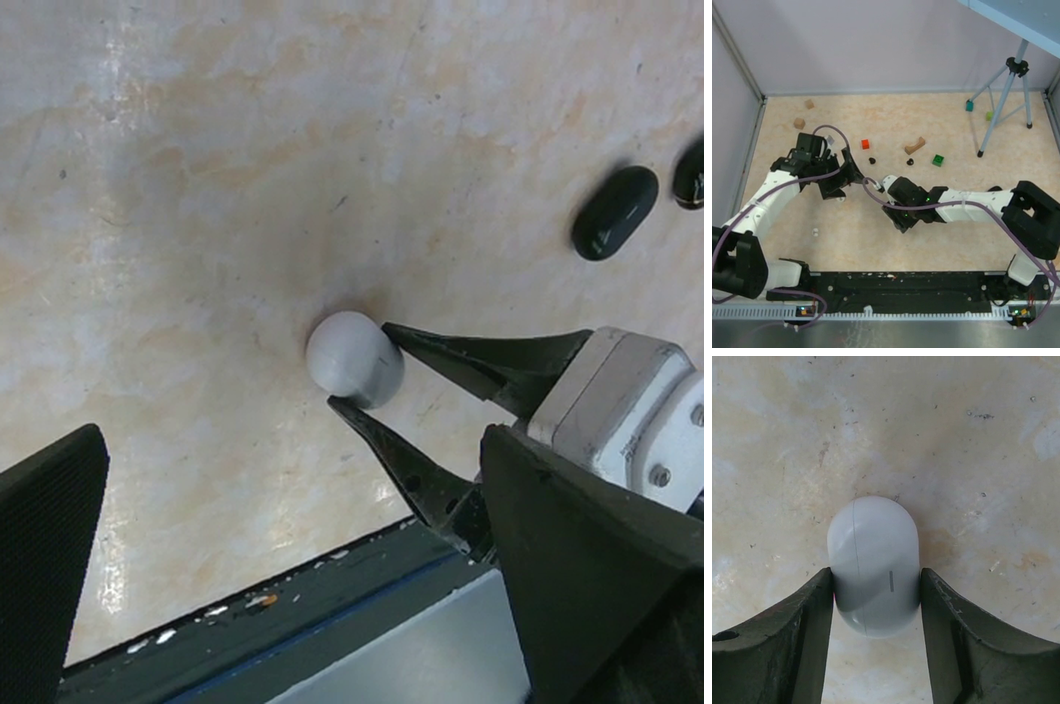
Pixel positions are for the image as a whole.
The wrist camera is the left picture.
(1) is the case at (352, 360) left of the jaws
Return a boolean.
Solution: False
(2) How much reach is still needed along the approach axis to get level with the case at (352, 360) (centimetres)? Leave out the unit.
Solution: 11.8
